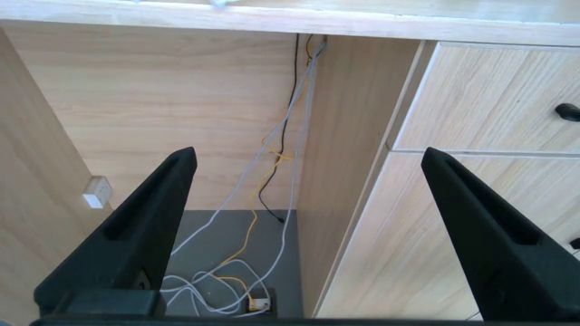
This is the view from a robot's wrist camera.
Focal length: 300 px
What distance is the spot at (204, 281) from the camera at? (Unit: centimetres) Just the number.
100.5
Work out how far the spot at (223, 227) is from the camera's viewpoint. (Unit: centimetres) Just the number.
111.5
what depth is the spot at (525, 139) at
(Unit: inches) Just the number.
13.8
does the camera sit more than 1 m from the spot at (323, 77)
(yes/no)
No
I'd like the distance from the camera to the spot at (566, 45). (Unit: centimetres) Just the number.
25.8
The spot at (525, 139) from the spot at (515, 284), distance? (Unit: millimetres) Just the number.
360
